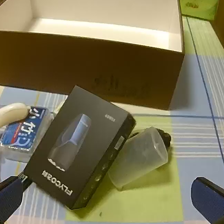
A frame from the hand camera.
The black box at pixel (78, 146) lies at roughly 286 millimetres from the camera.
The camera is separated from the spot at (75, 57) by 367 millimetres.
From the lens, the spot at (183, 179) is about 338 millimetres away.
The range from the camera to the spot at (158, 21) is 553 millimetres.
